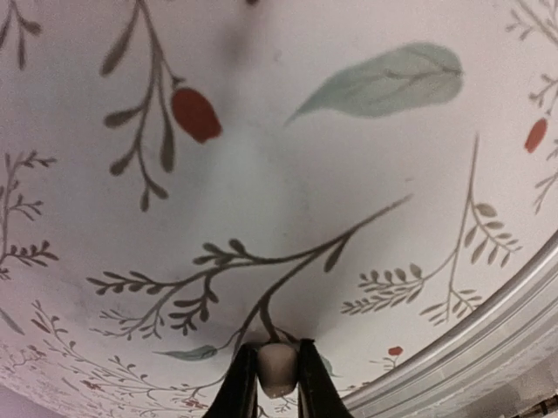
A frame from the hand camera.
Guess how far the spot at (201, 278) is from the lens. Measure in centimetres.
7.2 centimetres

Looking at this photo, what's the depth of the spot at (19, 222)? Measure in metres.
0.064 metres

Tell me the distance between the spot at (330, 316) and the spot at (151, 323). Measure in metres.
0.058 metres

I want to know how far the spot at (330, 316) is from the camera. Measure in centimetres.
8.2 centimetres

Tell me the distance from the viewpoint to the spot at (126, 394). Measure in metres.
0.148 metres

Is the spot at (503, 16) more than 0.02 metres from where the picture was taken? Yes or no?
yes

